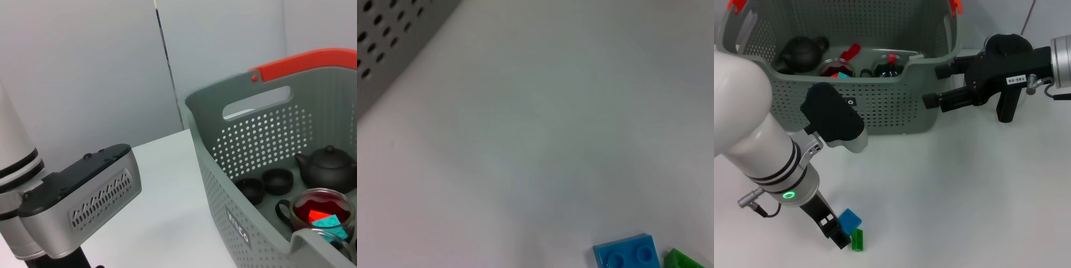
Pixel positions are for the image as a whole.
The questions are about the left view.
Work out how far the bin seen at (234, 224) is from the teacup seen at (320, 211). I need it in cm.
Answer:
Around 16.1 cm, point to point.
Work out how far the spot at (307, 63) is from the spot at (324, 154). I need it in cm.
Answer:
Around 13.5 cm, point to point.
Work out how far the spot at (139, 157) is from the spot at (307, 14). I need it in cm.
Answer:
Around 44.3 cm, point to point.
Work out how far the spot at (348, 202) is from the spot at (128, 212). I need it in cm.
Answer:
Around 33.0 cm, point to point.
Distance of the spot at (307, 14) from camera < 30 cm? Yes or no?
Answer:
No
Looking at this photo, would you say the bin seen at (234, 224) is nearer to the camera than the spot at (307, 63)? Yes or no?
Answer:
Yes
